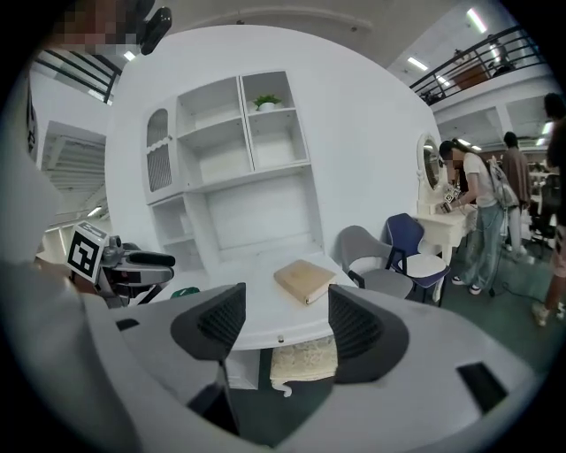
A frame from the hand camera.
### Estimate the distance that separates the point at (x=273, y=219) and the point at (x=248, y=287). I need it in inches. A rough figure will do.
roughly 20 in

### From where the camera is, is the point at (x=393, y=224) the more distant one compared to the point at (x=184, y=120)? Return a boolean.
true

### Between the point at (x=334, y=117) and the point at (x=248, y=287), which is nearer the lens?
the point at (x=248, y=287)

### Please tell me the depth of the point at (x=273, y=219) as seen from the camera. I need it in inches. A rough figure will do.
roughly 37 in

